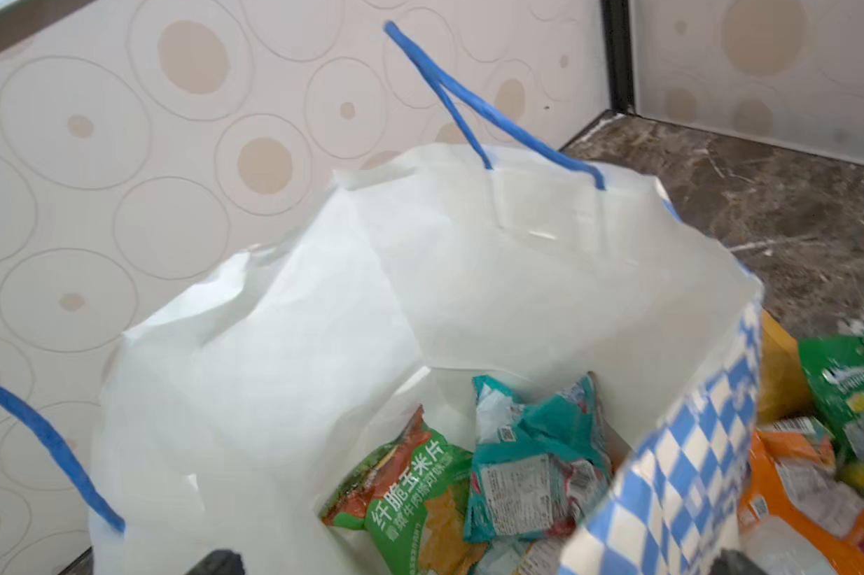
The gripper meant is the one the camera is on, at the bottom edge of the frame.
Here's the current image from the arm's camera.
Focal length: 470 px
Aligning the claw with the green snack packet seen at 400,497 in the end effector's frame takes 6.3 cm to the left and 21.4 cm down.
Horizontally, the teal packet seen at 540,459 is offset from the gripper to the right.
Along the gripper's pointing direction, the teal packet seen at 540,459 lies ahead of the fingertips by 20.1 cm.
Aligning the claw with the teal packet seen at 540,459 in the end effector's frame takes 4.7 cm to the right and 16.3 cm down.
